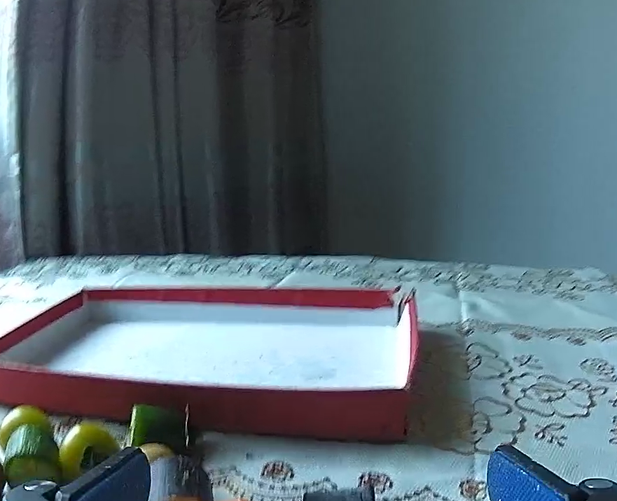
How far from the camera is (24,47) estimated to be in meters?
0.792

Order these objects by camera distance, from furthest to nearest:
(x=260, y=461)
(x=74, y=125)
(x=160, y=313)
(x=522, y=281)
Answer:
1. (x=74, y=125)
2. (x=522, y=281)
3. (x=160, y=313)
4. (x=260, y=461)

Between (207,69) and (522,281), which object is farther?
(207,69)

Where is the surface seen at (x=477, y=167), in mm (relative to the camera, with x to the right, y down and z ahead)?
(396, -204, 1194)

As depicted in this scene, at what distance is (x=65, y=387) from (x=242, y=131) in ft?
3.500

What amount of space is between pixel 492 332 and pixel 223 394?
0.874ft

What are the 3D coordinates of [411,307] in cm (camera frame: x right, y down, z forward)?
(8.2, 4.5, 41.3)

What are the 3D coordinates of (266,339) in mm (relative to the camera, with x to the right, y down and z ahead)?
(-35, 74, 435)

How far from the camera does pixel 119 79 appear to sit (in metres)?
0.951

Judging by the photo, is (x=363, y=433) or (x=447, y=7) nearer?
(x=363, y=433)

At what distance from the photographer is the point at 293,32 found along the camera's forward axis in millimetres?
1377

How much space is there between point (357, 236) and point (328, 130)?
1.009ft

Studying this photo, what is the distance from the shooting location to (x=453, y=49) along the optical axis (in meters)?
1.185

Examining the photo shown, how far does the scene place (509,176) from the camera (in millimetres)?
1149

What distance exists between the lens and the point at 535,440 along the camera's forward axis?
27.4 centimetres

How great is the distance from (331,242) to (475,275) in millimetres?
848

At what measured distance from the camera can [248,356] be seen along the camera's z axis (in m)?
0.406

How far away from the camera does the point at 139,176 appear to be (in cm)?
100.9

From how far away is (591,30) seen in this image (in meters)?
0.977

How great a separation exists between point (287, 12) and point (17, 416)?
4.403ft

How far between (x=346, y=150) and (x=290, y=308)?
1000 mm

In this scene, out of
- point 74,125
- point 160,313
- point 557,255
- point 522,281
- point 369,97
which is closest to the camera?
point 160,313

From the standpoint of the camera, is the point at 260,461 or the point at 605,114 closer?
the point at 260,461
